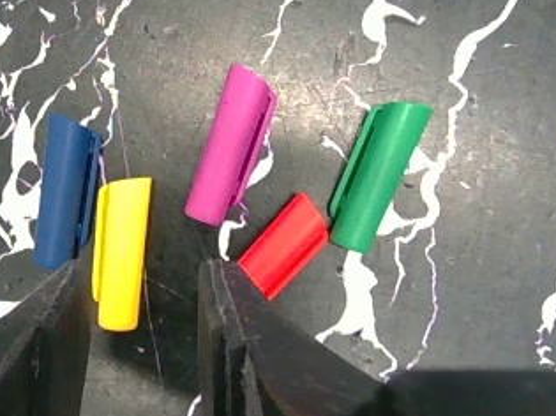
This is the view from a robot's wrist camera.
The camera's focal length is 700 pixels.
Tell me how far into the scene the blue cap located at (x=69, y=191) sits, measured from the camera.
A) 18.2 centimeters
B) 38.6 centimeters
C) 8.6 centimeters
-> A)
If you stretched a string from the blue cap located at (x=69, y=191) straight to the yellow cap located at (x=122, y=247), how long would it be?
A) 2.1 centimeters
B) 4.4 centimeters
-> A)
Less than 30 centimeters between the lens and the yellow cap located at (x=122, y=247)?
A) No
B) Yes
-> B)
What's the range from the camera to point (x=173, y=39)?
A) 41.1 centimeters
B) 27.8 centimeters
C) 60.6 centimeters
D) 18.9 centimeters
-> D)
